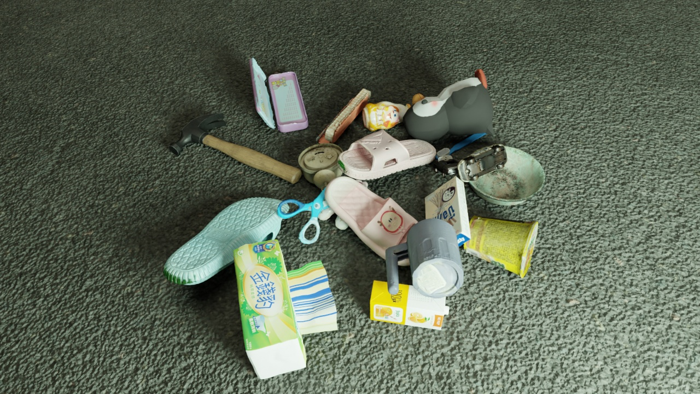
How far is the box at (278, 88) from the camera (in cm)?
120.2
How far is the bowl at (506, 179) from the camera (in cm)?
100.6
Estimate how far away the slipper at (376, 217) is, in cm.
92.0
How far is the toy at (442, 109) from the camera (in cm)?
108.9
